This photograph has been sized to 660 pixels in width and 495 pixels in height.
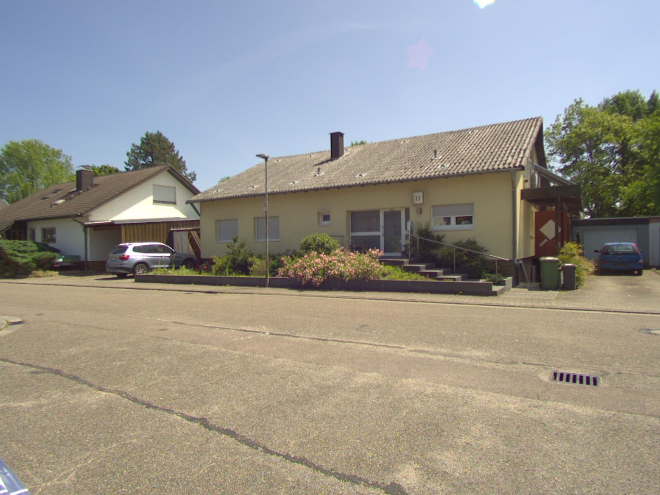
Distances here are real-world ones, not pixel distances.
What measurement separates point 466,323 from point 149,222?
24477 millimetres

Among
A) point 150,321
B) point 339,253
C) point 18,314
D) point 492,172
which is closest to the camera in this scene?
point 150,321

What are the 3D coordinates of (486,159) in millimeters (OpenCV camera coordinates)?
(6187, -3378, 16822)

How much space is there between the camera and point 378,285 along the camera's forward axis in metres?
13.9

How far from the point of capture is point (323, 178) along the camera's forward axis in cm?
2095

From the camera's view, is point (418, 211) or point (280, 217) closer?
point (418, 211)

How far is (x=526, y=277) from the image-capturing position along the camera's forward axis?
17.7 metres

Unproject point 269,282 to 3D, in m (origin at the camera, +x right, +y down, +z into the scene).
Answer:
(-2.23, 1.27, 15.60)

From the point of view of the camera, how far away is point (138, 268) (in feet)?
66.4

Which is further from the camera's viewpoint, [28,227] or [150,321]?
[28,227]

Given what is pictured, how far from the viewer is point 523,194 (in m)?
16.1

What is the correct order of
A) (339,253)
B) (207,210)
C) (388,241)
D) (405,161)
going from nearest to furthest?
(339,253), (388,241), (405,161), (207,210)

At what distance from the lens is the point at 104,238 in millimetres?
25385

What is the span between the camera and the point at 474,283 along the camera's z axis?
47.6 feet

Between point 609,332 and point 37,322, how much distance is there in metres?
12.0

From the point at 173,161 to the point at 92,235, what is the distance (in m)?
33.2

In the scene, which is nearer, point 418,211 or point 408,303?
point 408,303

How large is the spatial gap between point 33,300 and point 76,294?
2.05m

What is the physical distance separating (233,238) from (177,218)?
946cm

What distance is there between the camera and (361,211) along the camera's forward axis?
60.3ft

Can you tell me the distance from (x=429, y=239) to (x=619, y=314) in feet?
24.3

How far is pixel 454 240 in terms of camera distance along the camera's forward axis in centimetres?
1636

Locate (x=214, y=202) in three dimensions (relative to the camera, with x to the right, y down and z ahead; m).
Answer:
(-6.04, -2.29, 21.95)
